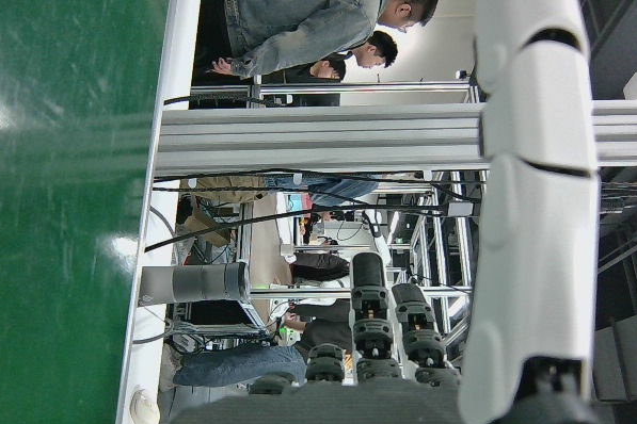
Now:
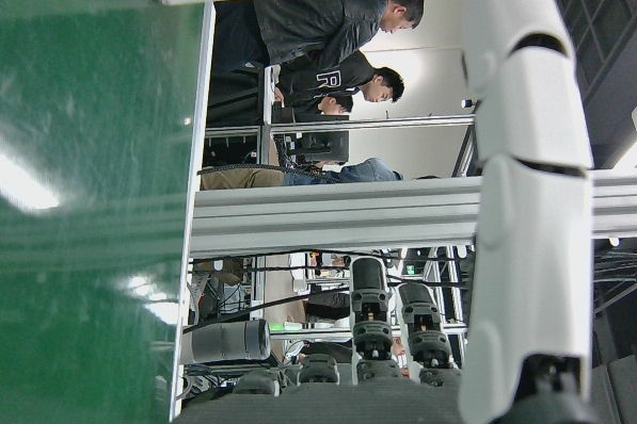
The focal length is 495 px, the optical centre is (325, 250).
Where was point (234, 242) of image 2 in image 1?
[205, 159]
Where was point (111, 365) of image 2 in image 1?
[71, 206]
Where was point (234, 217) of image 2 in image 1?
[208, 135]
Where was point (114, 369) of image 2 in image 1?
[74, 211]
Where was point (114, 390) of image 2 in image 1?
[74, 230]
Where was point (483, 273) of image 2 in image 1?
on the gripper
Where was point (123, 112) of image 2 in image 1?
out of view
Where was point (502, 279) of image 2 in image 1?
on the gripper
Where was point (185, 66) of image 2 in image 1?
out of view
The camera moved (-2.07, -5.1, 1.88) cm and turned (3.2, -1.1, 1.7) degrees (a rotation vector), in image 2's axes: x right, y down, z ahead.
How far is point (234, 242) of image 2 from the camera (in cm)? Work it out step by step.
In image 1: (205, 159)
Lens distortion: small
Without the rotation = (205, 159) rotated by (-3.2, 1.1, -1.7) degrees = (214, 191)
Shift in y = 191 - 242 = -51 px
Pixels from centre = 191 - 250 = -59 px
Depth = (focal length * move down - pixels from centre * move ahead) / shift = (495 * (-5.1) - (-59) * 1.88) / (-51) = (-2524.5 - (-110.92)) / (-51) = -2413.58 / (-51) = 47.3 cm
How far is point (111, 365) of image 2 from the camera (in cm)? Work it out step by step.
In image 1: (71, 206)
Lens distortion: small
Without the rotation = (71, 206) rotated by (-3.2, 1.1, -1.7) degrees = (83, 241)
Shift in y = 241 - 365 = -124 px
Pixels from centre = 241 - 250 = -9 px
Depth = (focal length * move down - pixels from centre * move ahead) / shift = (495 * (-5.1) - (-9) * 1.88) / (-124) = (-2524.5 - (-16.92)) / (-124) = -2507.58 / (-124) = 20.2 cm
